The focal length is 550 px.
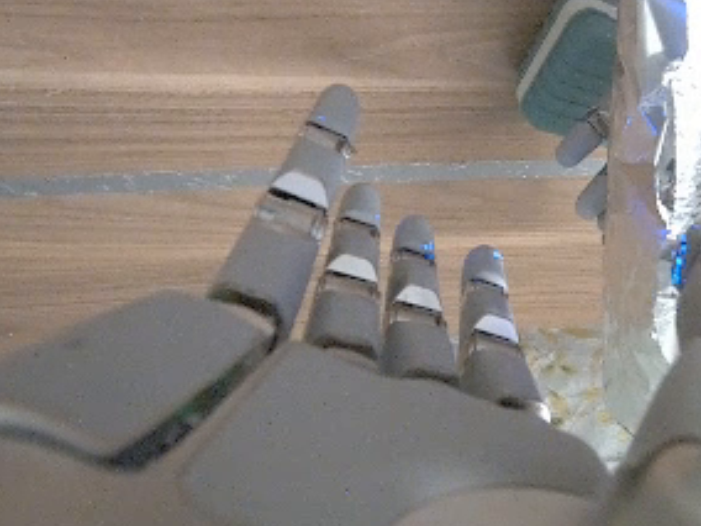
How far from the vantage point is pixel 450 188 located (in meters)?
0.43

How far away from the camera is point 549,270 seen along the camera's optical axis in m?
0.53

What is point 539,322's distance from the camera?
0.61m

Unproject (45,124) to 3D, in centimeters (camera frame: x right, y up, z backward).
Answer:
(-17.8, 7.8, -38.6)

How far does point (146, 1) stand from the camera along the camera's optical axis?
0.32m

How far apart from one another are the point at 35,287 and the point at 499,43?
1.371 ft

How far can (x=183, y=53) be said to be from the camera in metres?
0.34

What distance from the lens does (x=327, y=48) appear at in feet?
1.10

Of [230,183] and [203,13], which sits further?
[230,183]

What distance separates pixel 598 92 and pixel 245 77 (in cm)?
21.3

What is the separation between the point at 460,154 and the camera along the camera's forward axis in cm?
40.3

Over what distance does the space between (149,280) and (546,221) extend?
1.138ft

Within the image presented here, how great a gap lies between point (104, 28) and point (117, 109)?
0.05m

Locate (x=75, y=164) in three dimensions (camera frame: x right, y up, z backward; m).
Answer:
(-0.172, 0.060, -0.411)

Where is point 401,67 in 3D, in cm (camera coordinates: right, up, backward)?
(3.4, 11.4, -34.5)

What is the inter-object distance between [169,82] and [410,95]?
14.4 cm

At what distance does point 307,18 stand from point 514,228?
0.25 metres

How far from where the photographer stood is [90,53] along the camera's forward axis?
0.34 metres

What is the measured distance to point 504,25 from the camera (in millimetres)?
319

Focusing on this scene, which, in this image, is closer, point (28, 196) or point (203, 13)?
point (203, 13)
